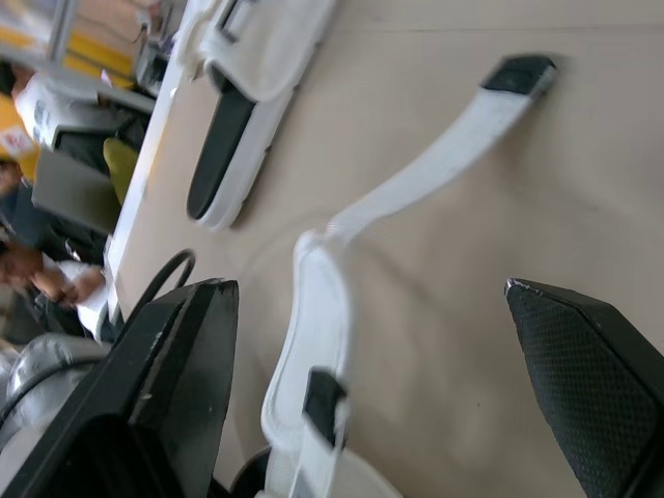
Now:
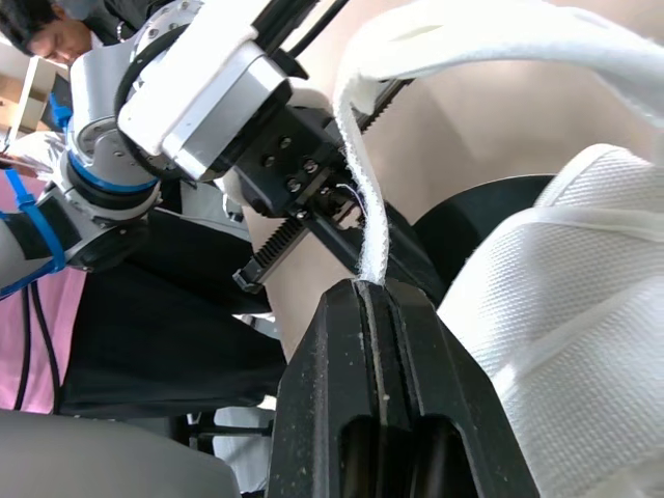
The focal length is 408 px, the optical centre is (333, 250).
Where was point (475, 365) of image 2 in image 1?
on the gripper
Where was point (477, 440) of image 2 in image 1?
on the gripper
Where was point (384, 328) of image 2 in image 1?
on the gripper
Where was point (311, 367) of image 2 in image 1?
on the gripper
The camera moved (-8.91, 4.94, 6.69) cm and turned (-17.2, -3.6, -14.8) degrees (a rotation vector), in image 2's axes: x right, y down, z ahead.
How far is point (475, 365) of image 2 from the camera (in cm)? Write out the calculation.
Same point in image 1: it moves with the camera, so can't triangulate
Depth by eye: about 6.4 cm
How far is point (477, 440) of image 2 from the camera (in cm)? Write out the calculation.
Same point in image 1: it moves with the camera, so can't triangulate
Depth by eye: about 5.4 cm
